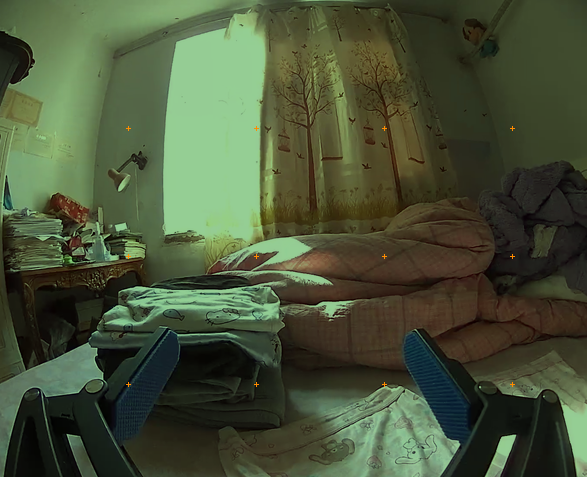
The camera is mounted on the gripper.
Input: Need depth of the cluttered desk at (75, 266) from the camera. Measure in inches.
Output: 35.0 in
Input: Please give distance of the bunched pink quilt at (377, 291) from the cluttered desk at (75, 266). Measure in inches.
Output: 47.7 in
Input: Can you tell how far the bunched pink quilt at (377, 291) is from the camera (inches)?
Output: 20.8 in
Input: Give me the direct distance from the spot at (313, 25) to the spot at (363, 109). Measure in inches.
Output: 33.2 in
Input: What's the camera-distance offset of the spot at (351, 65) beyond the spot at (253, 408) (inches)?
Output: 39.9 in
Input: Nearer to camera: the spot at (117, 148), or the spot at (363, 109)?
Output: the spot at (363, 109)
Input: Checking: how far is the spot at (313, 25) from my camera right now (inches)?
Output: 56.4 in
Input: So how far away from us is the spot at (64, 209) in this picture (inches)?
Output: 44.0 in
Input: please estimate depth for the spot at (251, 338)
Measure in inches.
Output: 13.4 in
